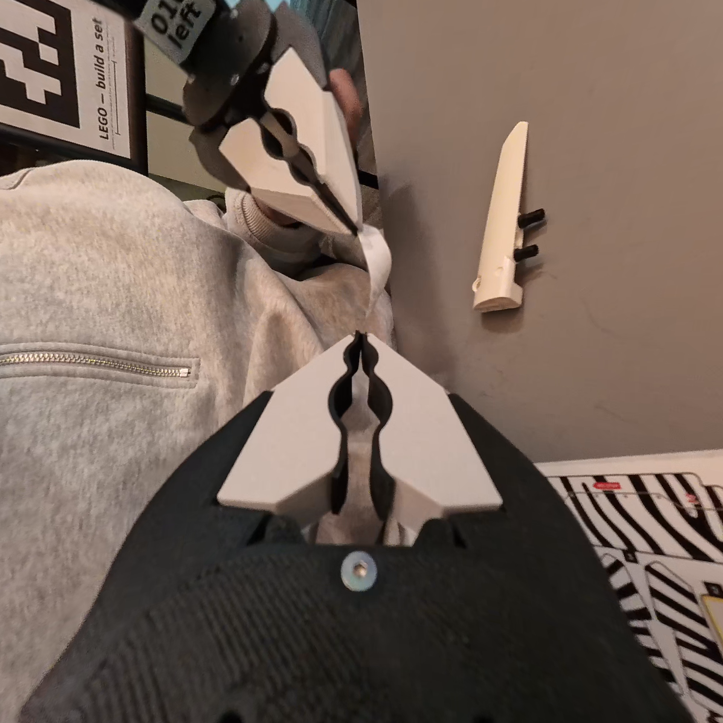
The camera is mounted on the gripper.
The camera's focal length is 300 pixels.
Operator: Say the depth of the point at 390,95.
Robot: 24.5 centimetres
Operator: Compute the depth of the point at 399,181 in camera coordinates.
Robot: 23.1 centimetres
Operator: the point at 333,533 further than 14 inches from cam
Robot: no
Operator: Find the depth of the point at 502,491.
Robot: 6.7 centimetres
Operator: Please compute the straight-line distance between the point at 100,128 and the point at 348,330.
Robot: 60.6 centimetres
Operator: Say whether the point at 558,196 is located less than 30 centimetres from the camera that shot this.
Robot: yes
